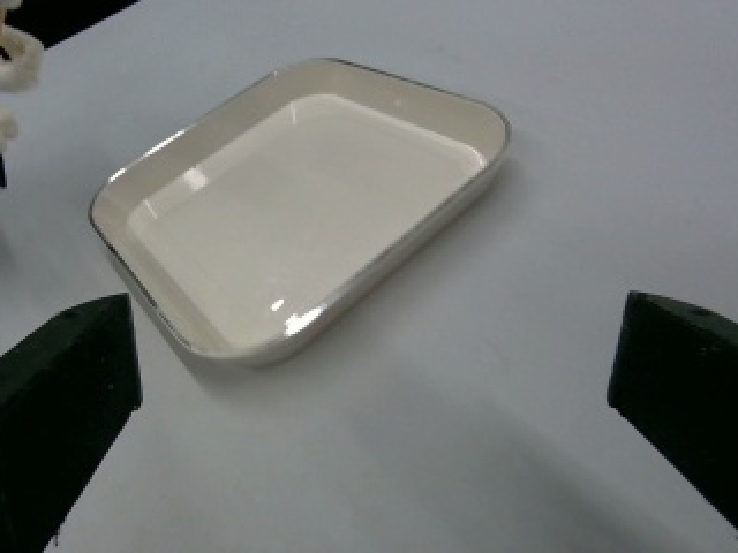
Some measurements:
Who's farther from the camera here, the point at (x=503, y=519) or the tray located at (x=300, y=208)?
The tray located at (x=300, y=208) sits farther back.
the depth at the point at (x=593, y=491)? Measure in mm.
Depth: 125 mm.
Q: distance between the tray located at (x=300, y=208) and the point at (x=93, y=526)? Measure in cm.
About 13.8 cm, straight-line.
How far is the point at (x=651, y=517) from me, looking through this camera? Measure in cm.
That's 12.0 cm.
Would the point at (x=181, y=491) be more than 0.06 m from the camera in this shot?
Yes.
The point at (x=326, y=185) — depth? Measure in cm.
Roughly 22.4 cm.
